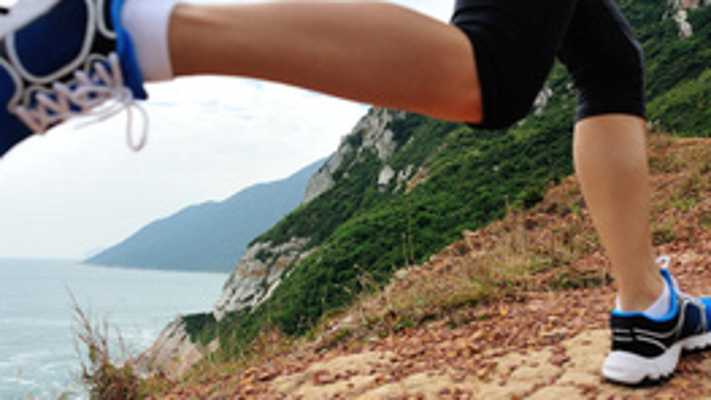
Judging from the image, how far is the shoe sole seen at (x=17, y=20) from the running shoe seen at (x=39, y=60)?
approx 39 millimeters
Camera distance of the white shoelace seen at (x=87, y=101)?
About 625 millimeters from the camera.
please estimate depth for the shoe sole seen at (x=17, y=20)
I'd say 608 millimeters.
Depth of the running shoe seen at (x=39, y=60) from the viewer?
That's 610 millimeters.
